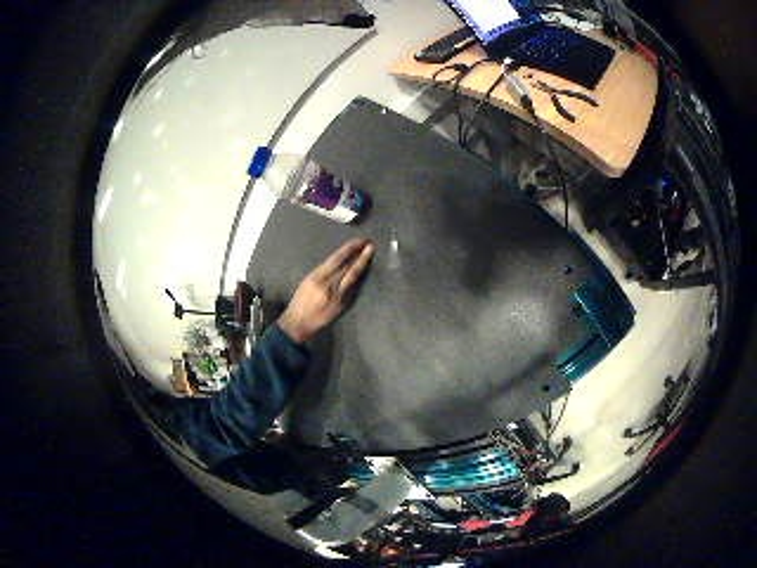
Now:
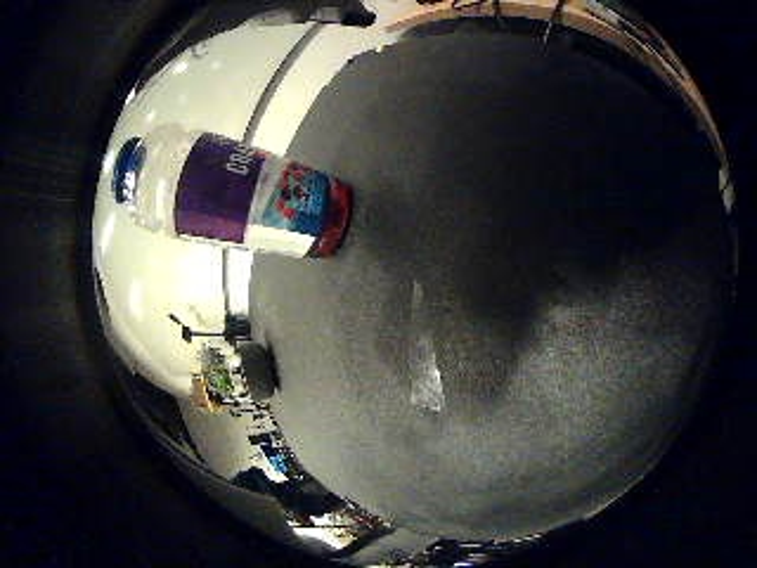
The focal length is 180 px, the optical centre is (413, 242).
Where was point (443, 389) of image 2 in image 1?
[398, 259]
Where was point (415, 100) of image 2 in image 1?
[398, 163]
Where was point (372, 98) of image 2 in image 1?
[378, 152]
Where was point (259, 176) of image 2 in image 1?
[343, 189]
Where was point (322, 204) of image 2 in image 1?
[360, 202]
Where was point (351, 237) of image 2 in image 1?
[368, 216]
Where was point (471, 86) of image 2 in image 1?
[417, 163]
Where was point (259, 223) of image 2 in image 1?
[340, 205]
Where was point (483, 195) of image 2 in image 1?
[412, 203]
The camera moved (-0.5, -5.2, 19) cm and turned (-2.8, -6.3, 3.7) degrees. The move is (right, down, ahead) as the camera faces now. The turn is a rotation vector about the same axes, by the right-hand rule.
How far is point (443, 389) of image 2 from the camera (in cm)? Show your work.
Match in image 1: (398, 259)
Lens distortion: too large to triangulate
Depth by eye ≈ 6.6 cm
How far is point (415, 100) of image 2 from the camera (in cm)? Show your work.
Match in image 1: (398, 163)
Lens distortion: too large to triangulate
Depth by eye ≈ 10.6 cm
